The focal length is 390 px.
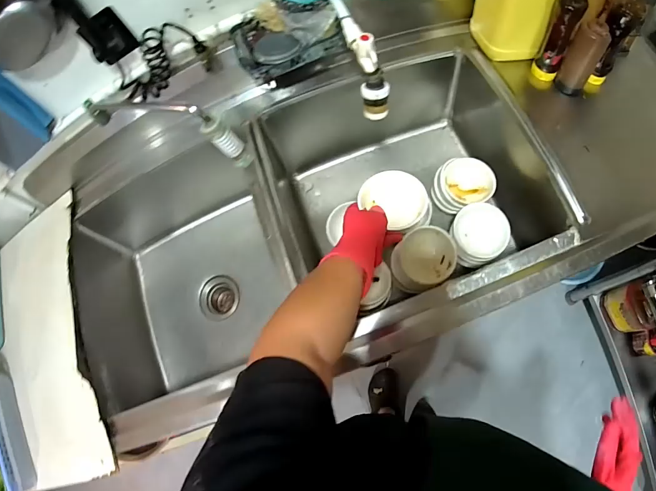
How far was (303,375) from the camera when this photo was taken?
300 millimetres

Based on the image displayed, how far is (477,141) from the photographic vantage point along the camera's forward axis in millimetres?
862

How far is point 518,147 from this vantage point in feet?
2.23

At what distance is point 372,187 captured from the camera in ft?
2.17

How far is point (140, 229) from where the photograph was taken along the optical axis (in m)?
1.03

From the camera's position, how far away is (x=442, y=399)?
122.3 cm

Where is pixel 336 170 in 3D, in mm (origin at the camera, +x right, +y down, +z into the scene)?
(20, -191, 975)

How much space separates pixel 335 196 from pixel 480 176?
358mm

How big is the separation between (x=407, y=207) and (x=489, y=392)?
94.3 cm

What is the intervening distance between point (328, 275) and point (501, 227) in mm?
439

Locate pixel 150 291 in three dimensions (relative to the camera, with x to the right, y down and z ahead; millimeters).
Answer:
(-489, 111, 969)

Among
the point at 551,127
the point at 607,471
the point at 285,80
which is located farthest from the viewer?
the point at 285,80

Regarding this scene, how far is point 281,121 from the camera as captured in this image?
3.011 feet

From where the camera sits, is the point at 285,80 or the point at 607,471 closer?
the point at 607,471

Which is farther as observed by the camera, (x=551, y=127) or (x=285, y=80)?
(x=285, y=80)

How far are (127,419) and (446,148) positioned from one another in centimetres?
95.2

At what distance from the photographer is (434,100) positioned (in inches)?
37.11

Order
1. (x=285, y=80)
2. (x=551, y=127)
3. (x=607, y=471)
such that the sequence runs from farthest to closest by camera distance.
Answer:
(x=285, y=80) → (x=551, y=127) → (x=607, y=471)

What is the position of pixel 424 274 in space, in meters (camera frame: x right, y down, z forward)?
(0.189, 0.055, 0.737)

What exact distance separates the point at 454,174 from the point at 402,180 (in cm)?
22.2

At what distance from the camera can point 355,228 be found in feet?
1.84

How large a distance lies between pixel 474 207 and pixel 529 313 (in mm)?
783
